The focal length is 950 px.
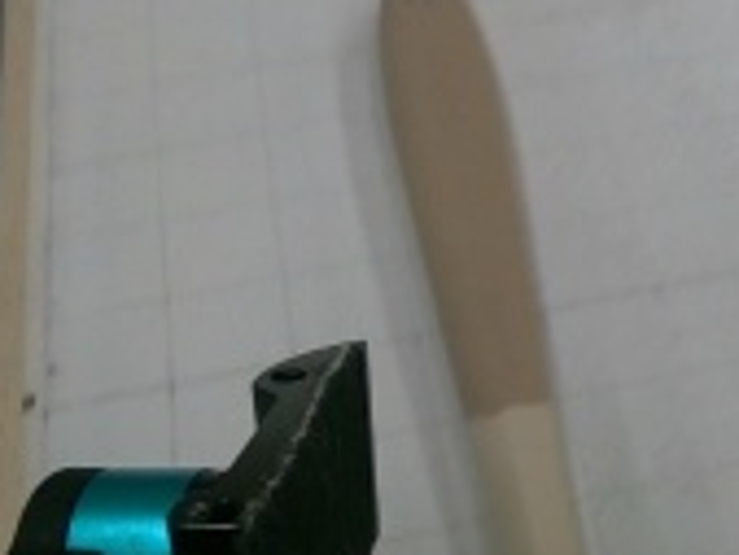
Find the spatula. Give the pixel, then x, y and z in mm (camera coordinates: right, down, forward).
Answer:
(518, 443), at (26, 29, 164)

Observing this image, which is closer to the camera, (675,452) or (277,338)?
(675,452)

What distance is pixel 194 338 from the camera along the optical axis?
0.632ft

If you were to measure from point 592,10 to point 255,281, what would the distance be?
104 millimetres

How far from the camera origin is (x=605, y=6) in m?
0.23

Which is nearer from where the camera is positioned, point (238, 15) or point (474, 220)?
point (474, 220)

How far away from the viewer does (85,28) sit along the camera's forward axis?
0.25 metres

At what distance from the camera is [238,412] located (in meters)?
0.18

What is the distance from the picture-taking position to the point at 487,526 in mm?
161

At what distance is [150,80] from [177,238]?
0.05 meters

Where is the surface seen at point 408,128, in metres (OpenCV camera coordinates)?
(0.009, -0.031, 0.203)

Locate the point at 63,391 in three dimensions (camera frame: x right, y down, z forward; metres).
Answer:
(-0.057, 0.022, 0.190)

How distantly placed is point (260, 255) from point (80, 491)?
0.12 metres

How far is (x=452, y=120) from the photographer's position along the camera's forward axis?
0.659 ft

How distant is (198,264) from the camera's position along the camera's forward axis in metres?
0.20

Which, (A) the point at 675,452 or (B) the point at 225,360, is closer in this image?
(A) the point at 675,452

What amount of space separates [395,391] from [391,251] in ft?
0.10

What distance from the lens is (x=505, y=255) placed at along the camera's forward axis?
184 millimetres
